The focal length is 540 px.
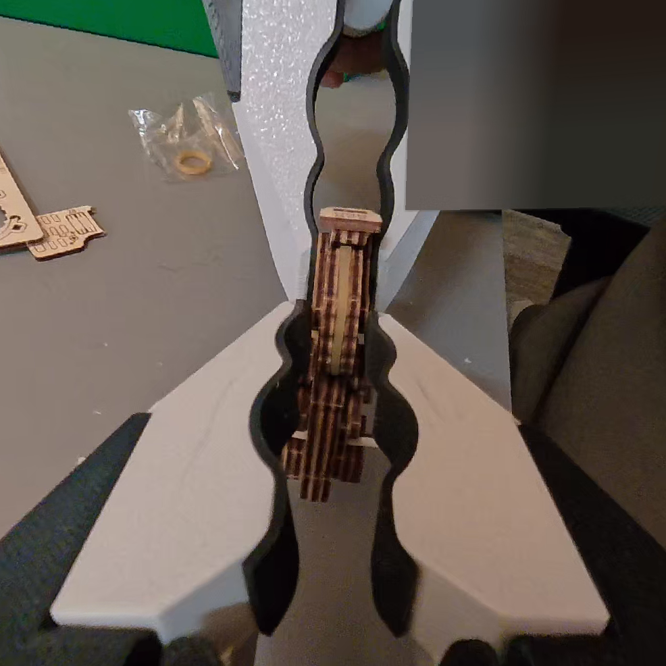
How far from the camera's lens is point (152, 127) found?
1.078ft

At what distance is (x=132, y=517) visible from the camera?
75 millimetres

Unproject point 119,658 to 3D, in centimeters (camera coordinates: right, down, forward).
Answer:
(-2.3, 3.6, 5.8)

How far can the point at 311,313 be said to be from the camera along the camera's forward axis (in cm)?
14.1

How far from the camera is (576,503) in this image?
7.7cm

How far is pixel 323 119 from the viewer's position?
0.414 metres

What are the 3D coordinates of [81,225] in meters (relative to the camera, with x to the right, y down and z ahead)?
(-0.123, -0.051, 0.270)

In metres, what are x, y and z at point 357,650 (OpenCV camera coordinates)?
(0.008, 0.104, 0.172)

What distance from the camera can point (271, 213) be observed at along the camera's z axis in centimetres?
16.0

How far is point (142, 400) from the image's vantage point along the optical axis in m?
0.216

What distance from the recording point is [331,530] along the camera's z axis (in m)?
0.198

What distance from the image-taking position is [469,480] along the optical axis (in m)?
0.081
